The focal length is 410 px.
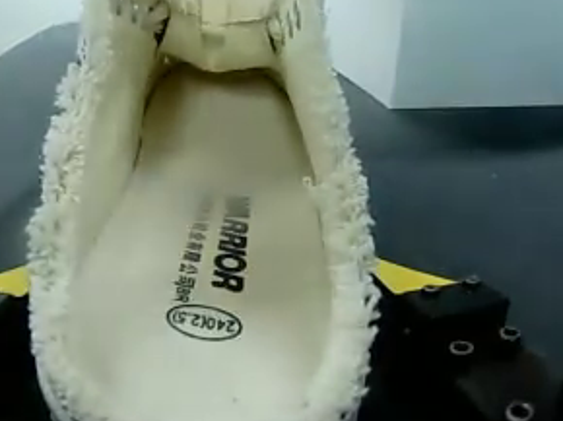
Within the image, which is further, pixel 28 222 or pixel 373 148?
pixel 373 148

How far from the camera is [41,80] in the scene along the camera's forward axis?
11.39 inches

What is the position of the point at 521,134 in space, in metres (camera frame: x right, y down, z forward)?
(0.192, -0.047, 0.280)

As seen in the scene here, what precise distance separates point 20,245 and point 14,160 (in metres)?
0.075

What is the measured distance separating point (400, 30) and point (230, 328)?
0.259 metres

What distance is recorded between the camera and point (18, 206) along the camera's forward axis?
0.493 feet

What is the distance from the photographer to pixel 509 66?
319 mm

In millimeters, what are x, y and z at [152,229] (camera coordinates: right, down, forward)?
(-35, 6, 110)

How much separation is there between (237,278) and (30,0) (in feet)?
5.279

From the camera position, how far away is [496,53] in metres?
0.306

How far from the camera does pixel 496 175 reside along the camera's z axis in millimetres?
221

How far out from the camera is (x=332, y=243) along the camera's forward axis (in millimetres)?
87

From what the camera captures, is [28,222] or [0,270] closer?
[0,270]

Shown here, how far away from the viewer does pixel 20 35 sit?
1.237m

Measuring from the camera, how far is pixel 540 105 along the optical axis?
357 mm

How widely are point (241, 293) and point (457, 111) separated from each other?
0.284m

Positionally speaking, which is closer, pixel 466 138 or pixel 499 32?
pixel 466 138
